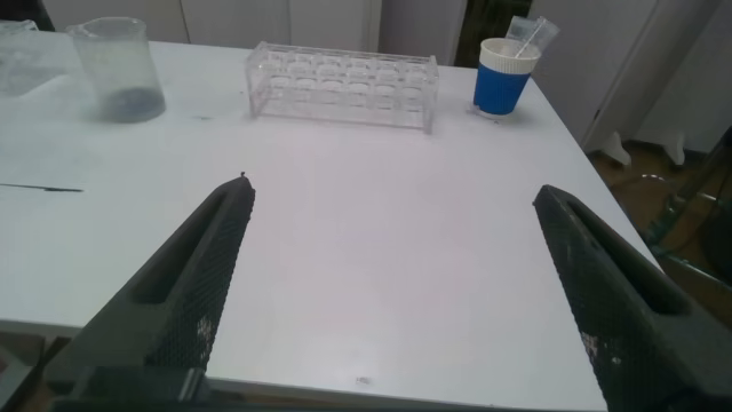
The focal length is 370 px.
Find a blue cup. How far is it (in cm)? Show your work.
Location: (504, 70)
Edges: (501, 115), (512, 39)
Size in pixels = sqrt((512 - 501)^2 + (115 - 39)^2) = 77 px
Actual size: about 10.0 cm
Depth = focal length * actual size / size in pixels = 370 * 10.0 / 77 = 48.1 cm
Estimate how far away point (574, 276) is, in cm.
10.0
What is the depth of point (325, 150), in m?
0.440
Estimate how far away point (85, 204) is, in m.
0.350
